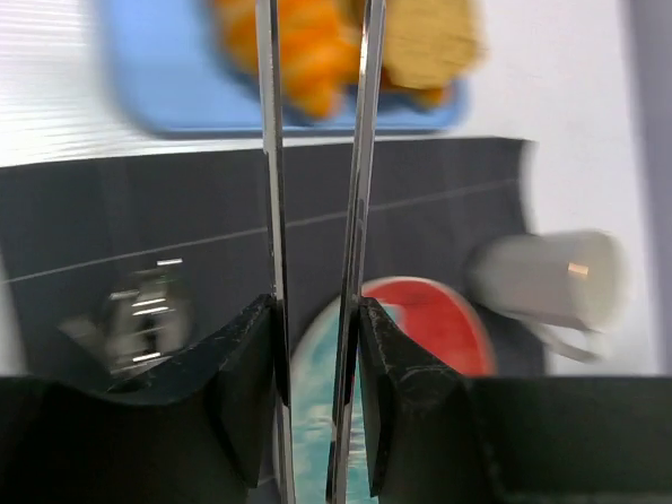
> camera to the spot at pixel (191, 191) distance pls
(in millimeters) A rough figure will do. Leave out the unit.
288
> Let me check the distance from the spot at pixel (325, 326) to the spot at pixel (277, 333). (in millimeters) A rough figure will do. Leave out the unit.
195
> From this vantage point, how far off is the spot at pixel (478, 293), in millimeters? A rough figure will do. Leave out the unit.
432
> the depth at the spot at pixel (313, 16), in millimeters? A rough figure will do. Leave out the unit.
270
> From where this photo was taken, how far away is the spot at pixel (427, 429), in millimeters? A rough figure will do. Leave out the unit.
41
> how far is it the spot at pixel (262, 472) to the spot at pixel (427, 429)
(in millimeters) A rough figure will do. Leave out the unit.
78
> Roughly how far is the spot at pixel (478, 293) from the spot at pixel (313, 16) in the actual scene, in millimeters? A rough figure will do. Leave out the unit.
289
> How far from the camera would you say the spot at pixel (277, 333) is, in millimeters? A rough figure will do. Leave out the unit.
126
